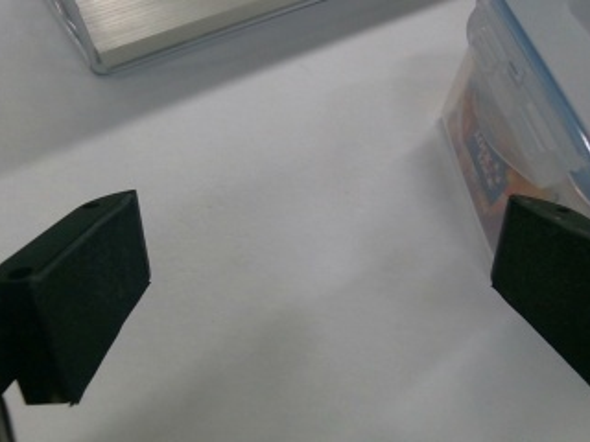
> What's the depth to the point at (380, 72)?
About 23.2 centimetres.
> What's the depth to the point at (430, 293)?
About 15.6 centimetres.
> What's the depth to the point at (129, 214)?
About 9.0 centimetres.
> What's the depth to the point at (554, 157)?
About 12.6 centimetres.
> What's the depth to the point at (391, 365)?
About 13.9 centimetres.
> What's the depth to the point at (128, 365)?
About 13.6 centimetres.
